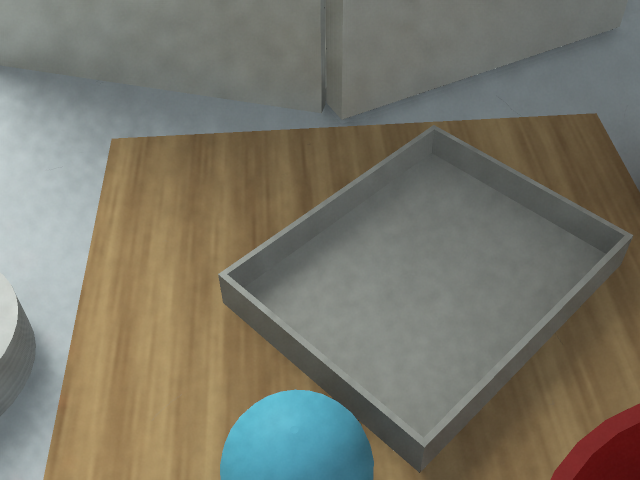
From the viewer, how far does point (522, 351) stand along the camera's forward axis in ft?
0.733

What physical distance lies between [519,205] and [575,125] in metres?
0.064

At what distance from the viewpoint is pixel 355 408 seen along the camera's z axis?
0.219 meters

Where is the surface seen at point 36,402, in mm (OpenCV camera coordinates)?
(-89, 51, 229)

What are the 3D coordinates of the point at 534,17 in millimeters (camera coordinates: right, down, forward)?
(99, -102, 337)

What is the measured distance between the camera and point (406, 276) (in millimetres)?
257

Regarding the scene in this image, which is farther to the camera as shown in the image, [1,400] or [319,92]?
[319,92]

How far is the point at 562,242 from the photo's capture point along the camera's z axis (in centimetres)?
26.8

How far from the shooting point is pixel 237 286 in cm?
23.9

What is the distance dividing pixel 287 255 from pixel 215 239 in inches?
1.19

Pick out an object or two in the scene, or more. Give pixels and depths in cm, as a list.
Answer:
- tray (423,287): 25.4 cm

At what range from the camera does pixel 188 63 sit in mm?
329

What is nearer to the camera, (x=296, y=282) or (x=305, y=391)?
(x=305, y=391)

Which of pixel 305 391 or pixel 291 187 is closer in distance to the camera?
pixel 305 391

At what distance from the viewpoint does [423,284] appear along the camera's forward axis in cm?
25.5

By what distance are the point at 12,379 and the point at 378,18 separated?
0.190m

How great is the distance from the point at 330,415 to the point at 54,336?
0.370 feet

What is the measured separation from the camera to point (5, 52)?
1.155ft
